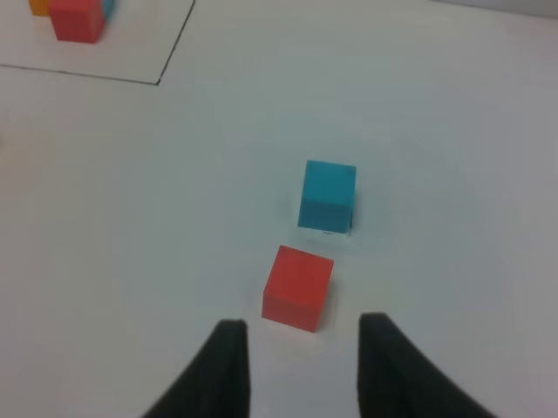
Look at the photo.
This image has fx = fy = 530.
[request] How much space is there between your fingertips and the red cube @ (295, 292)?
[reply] 24.3 cm
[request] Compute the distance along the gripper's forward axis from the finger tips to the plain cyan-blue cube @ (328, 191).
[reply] 28.6 cm
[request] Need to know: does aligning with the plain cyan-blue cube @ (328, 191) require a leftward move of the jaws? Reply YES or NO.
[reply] NO
